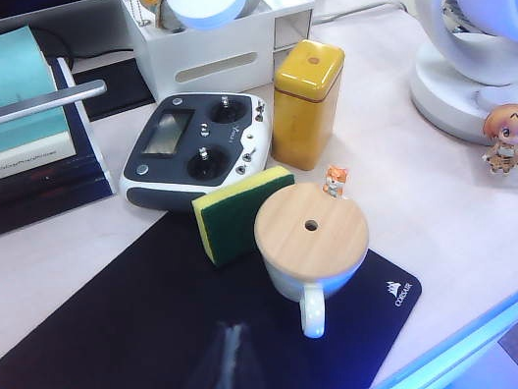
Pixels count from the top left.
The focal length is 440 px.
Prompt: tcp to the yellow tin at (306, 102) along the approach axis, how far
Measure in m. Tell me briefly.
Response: Estimated 0.385 m.

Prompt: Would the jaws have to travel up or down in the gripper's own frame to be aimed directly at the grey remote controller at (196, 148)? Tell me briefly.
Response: It's down in the gripper's frame.

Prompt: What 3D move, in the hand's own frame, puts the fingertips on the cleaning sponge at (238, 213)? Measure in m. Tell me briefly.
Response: Move 0.030 m left, 0.187 m down and 0.294 m forward.

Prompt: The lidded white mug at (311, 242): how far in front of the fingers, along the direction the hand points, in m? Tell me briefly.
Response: 0.243 m more.

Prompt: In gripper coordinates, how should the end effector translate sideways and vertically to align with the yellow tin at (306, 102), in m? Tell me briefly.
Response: The gripper should go 0.040 m right and 0.105 m down.

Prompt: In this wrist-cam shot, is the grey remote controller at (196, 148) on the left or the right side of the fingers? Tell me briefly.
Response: Should be left.

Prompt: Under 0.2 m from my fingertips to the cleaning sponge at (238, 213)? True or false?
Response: False

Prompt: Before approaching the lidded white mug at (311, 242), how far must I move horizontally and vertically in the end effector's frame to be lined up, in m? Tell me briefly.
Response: Go 0.039 m right and 0.180 m down.

